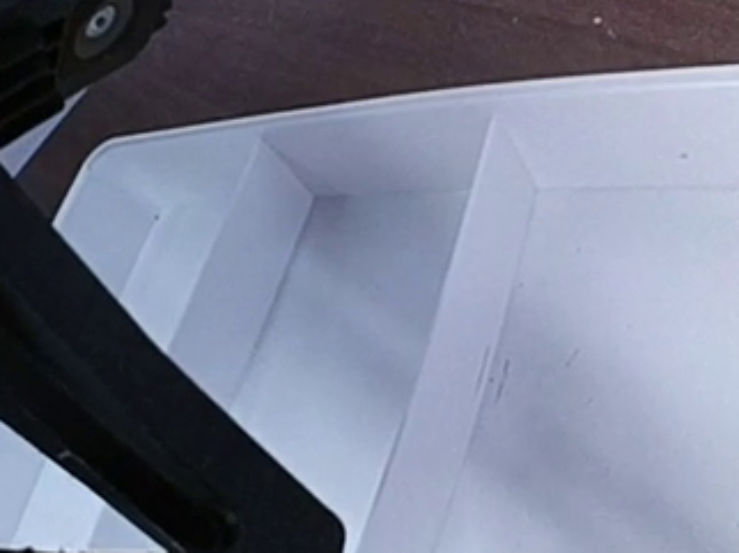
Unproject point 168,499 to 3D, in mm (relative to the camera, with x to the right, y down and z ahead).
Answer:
(-25, 28, 93)

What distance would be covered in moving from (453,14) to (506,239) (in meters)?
0.125

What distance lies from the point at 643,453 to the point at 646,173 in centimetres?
7.3

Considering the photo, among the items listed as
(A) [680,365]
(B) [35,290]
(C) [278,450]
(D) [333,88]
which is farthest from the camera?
(D) [333,88]

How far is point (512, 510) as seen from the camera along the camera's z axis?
17.2cm

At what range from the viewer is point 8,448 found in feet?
0.811

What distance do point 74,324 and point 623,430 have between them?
13.0 centimetres

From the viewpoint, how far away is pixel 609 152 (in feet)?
0.636

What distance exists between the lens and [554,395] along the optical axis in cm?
18.3

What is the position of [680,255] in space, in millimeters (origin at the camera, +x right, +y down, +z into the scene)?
(78, -6, 185)

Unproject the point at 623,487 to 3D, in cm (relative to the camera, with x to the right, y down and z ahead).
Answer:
(5.7, 4.5, 16.2)

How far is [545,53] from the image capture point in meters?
0.251

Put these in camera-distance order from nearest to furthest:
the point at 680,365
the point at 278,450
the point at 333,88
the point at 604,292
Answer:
the point at 680,365, the point at 604,292, the point at 278,450, the point at 333,88

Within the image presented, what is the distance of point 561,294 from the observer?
19.7cm

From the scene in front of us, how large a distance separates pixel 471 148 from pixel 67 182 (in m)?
0.240

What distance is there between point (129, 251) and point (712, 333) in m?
0.214

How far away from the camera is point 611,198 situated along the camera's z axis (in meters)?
0.205

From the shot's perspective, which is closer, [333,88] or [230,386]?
[230,386]

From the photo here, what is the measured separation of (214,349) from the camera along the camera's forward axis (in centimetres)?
22.7

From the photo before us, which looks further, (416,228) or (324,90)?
(324,90)

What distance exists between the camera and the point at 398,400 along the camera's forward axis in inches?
8.04

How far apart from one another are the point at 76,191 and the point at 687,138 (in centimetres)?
20.8
